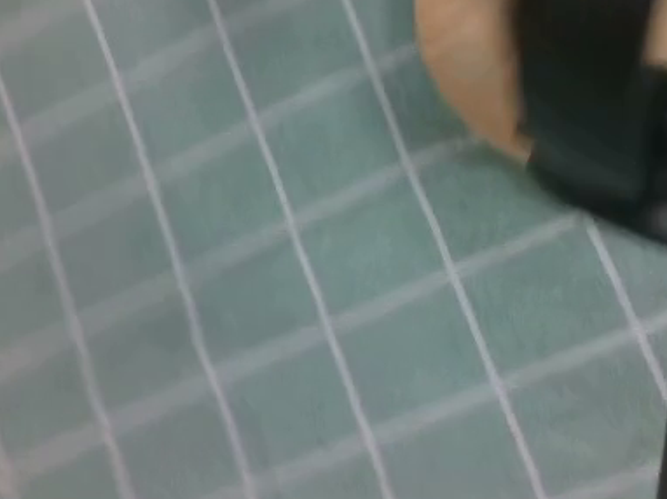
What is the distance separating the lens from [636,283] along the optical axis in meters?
0.342

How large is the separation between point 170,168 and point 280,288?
7.0 centimetres

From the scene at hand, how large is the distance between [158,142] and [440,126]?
0.117 meters

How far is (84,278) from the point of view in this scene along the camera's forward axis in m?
0.426

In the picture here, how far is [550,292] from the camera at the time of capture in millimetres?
352

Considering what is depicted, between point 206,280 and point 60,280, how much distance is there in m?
0.067

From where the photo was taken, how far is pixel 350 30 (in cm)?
39.5

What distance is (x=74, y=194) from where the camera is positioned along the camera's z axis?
1.421 ft

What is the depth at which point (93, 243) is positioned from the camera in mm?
426

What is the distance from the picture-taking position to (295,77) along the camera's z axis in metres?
0.401

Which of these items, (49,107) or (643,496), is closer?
(643,496)

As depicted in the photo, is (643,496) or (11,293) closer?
(643,496)

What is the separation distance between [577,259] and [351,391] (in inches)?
3.58

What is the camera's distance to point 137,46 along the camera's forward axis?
0.430m

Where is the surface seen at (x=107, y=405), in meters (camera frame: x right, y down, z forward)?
(-0.088, 0.061, 0.414)

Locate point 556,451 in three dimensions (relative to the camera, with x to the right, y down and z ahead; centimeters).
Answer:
(7.2, 6.5, 34.2)

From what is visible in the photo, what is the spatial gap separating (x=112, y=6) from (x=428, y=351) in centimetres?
19.7

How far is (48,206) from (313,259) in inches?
4.84

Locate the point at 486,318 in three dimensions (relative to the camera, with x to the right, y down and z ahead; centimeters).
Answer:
(5.2, 2.3, 35.8)

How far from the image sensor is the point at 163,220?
41.5 centimetres
